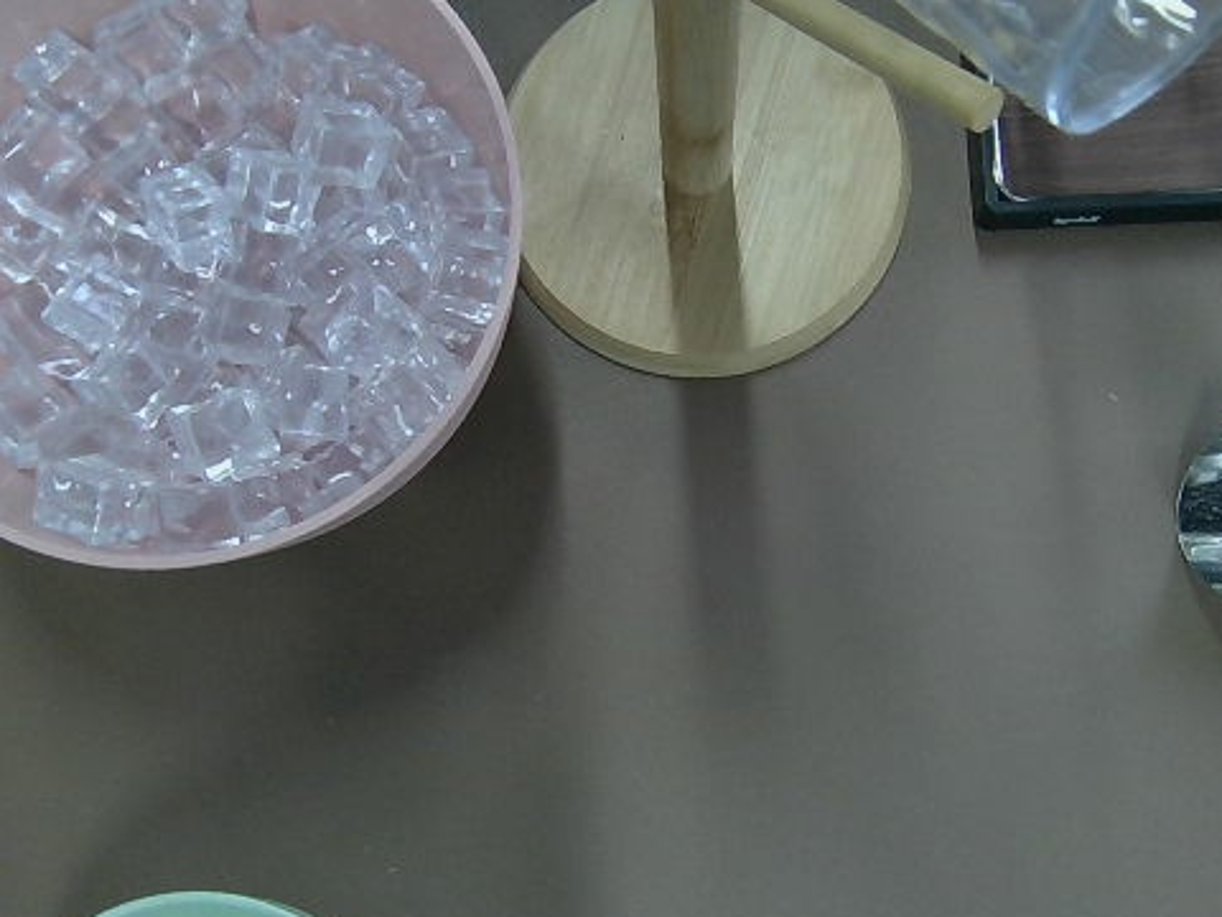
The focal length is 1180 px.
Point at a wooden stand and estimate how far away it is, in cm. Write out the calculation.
Pixel: (714, 159)
Edges: (545, 47), (880, 279)
Size in the image = √((880 − 545)² + (279 − 47)²) = 407 px
True size ≈ 14.9 cm
Depth = focal length × true size / size in the image = 1180 × 14.9 / 407 = 43.2 cm
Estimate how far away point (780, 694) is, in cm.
40.7
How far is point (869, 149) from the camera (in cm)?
42.3
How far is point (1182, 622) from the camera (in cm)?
40.7
